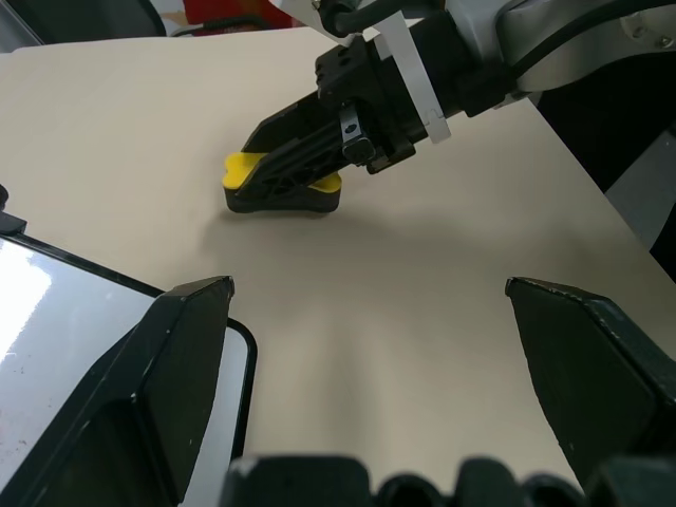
With the spot at (x=142, y=343) set to zero depth, the spot at (x=575, y=176) sits at 229 millimetres.
Of the spot at (x=168, y=371) and the spot at (x=247, y=394), the camera is closer to the spot at (x=168, y=371).
The spot at (x=566, y=395) and the spot at (x=390, y=80) differ in depth, and the closer of them is the spot at (x=566, y=395).
The spot at (x=189, y=304) sits 75 millimetres from the camera.
distance from the spot at (x=142, y=343) to the spot at (x=168, y=371) is roughly 6 millimetres
